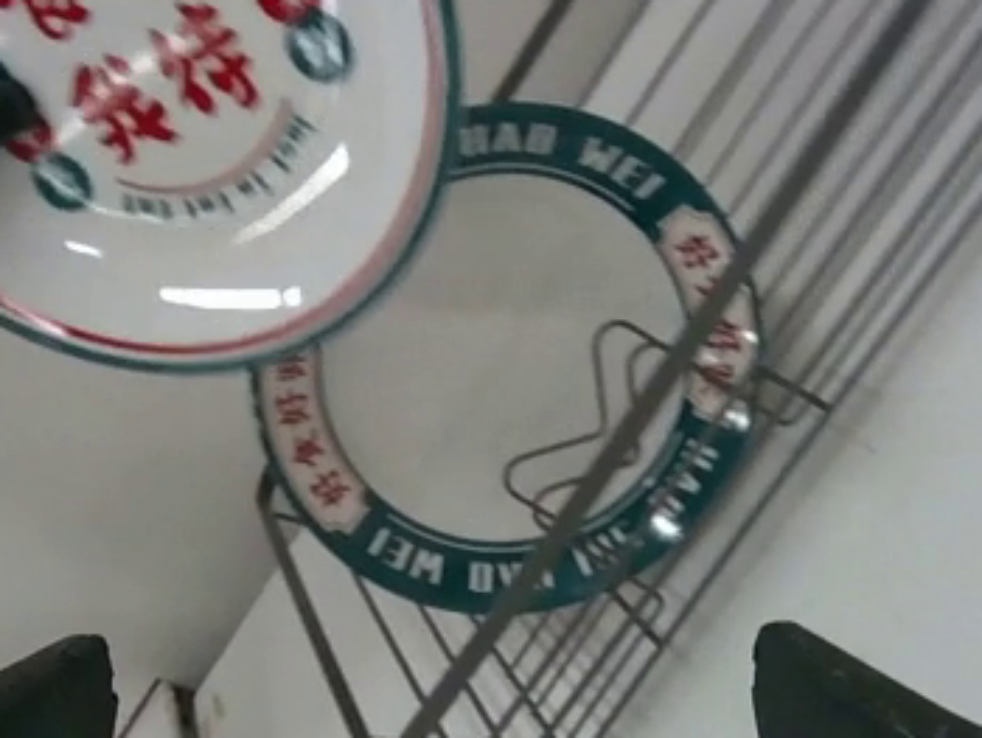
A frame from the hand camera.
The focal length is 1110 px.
Input: Quick one: depth of the plate at [220, 7] in cm? Format: JSON
Output: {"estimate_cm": 27.9}
Input: If the hand keeps moving straight where it points, how far until the fingertips are level with the dish rack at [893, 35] in cm? Format: JSON
Output: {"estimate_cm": 23.9}
